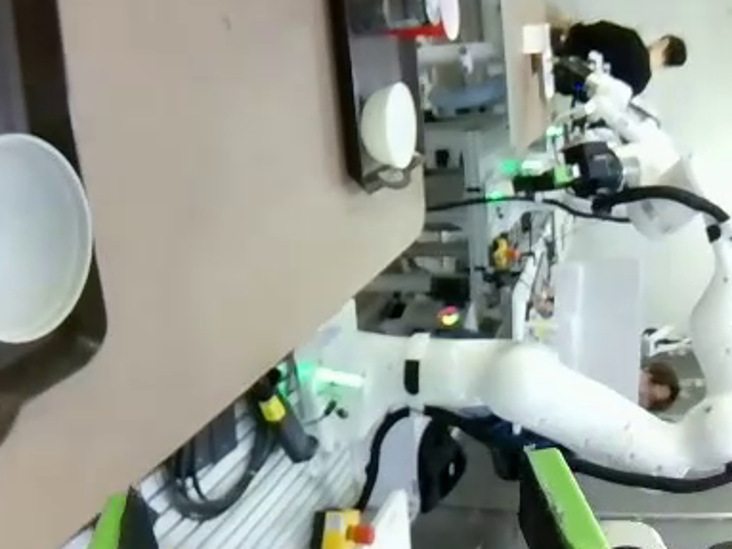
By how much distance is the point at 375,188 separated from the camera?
0.94 meters

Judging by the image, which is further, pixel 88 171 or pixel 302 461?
pixel 302 461

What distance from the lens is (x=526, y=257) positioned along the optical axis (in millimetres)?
2608

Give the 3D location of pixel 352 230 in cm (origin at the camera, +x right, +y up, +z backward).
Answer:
(-1.7, 5.7, -90.9)

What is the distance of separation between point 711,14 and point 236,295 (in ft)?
14.33

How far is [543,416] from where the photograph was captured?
986mm

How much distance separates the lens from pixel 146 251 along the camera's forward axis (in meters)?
0.54

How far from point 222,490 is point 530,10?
7.153 feet

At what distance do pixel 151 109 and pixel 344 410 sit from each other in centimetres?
68.7

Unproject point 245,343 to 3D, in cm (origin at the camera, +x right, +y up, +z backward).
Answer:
(-12.0, -7.0, -68.8)

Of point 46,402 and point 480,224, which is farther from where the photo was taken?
point 480,224

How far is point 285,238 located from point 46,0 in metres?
0.41

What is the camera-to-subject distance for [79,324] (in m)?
0.45

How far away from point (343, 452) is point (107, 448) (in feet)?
2.52

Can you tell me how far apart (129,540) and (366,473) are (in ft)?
4.25

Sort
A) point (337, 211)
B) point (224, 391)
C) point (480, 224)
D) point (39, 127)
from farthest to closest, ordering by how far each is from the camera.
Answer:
point (480, 224)
point (337, 211)
point (224, 391)
point (39, 127)

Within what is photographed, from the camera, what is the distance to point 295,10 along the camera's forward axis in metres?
0.75

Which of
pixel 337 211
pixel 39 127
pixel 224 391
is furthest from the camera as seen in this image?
pixel 337 211

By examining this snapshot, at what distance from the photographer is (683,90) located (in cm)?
419.2

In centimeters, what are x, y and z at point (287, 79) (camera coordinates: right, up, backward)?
(-8.5, 21.6, -74.4)

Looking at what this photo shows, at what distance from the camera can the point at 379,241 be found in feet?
3.26

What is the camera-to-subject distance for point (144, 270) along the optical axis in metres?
0.54

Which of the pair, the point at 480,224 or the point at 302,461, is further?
the point at 480,224
